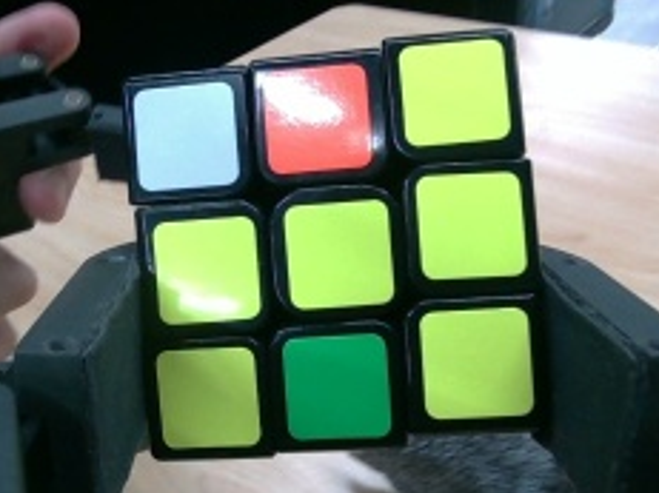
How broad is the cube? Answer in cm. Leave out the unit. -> 5.8
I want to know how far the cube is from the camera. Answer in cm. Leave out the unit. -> 9.1
